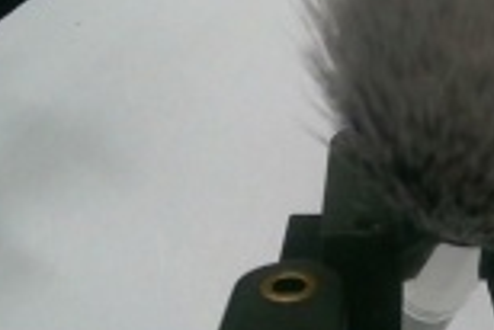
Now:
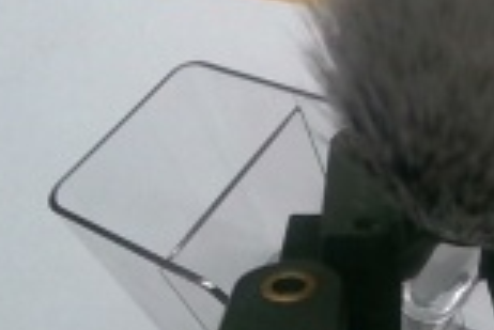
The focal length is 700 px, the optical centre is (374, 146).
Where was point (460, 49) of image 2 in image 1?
moved
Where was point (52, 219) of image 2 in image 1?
hidden
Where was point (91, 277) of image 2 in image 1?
hidden
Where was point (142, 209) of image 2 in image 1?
out of view
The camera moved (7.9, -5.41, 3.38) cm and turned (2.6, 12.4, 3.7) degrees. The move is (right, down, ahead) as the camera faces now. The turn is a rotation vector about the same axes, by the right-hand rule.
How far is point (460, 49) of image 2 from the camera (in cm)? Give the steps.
Same point in image 1: it moved, so can't triangulate
Depth ≈ 7.4 cm
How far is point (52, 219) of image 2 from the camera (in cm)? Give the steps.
Same point in image 1: hidden, so can't triangulate
Depth ≈ 32.4 cm
